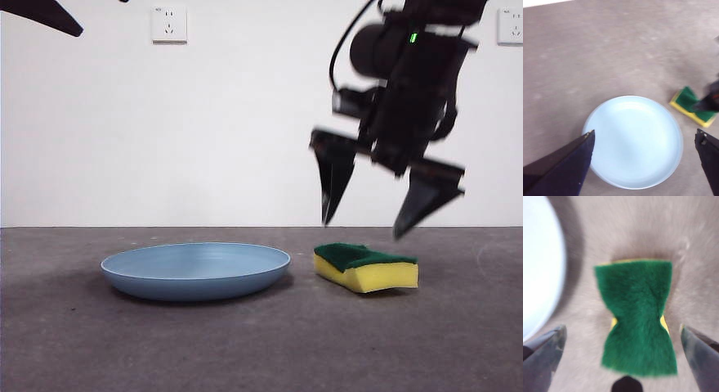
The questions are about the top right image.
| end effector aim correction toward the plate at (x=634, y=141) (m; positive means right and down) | -0.023, 0.156 |
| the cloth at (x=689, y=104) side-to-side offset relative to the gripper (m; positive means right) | 0.108 |
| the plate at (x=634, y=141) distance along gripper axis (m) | 0.229 |
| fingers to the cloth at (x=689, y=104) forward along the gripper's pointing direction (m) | 0.307 |
